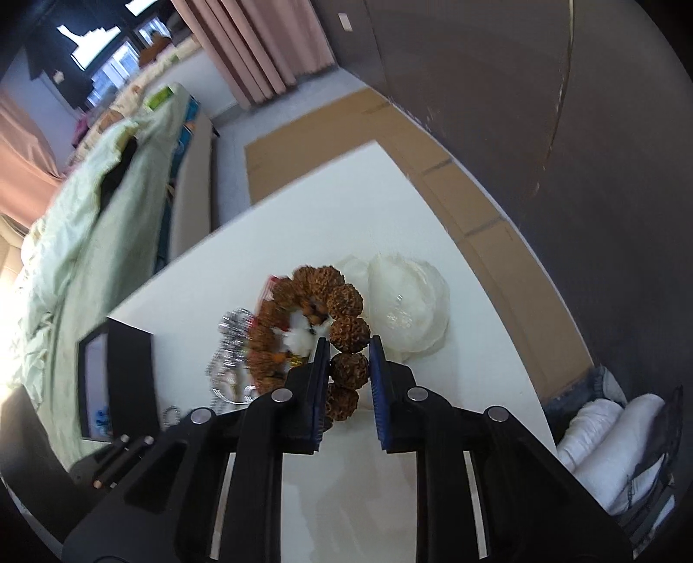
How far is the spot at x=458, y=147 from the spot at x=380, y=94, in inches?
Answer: approximately 22.7 in
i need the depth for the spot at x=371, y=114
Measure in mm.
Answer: approximately 953 mm
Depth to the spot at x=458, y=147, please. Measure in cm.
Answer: approximately 68.9 cm
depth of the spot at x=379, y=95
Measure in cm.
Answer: approximately 100.2 cm
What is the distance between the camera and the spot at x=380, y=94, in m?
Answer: approximately 1.007 m
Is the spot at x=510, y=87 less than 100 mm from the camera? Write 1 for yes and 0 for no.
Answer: 0
